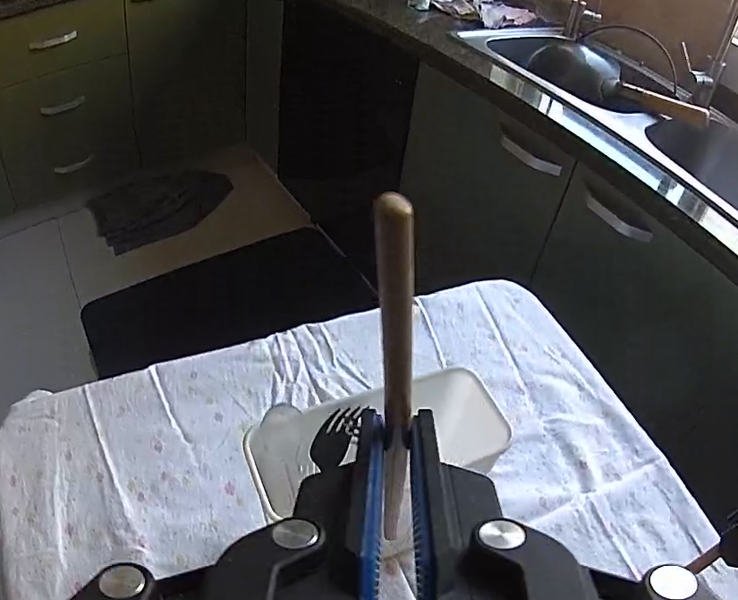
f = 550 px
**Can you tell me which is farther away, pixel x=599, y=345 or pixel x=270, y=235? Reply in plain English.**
Between pixel x=599, y=345 and pixel x=270, y=235, the more distant from the lens is pixel x=270, y=235.

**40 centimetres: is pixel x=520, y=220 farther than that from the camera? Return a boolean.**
true

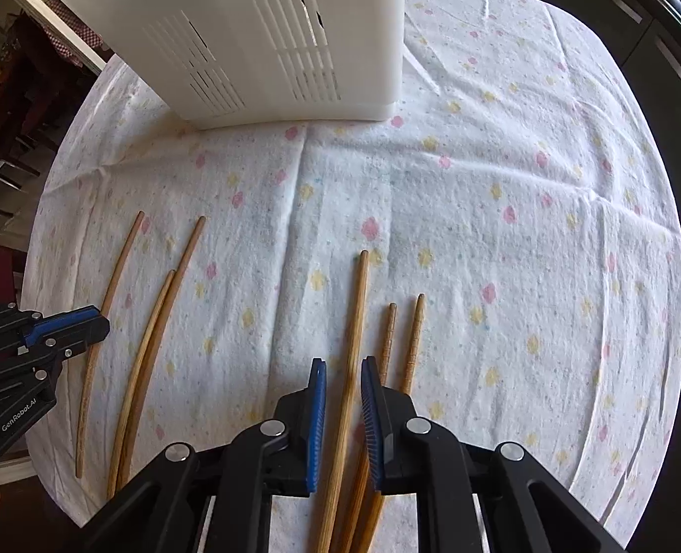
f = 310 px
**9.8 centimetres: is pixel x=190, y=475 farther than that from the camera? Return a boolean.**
false

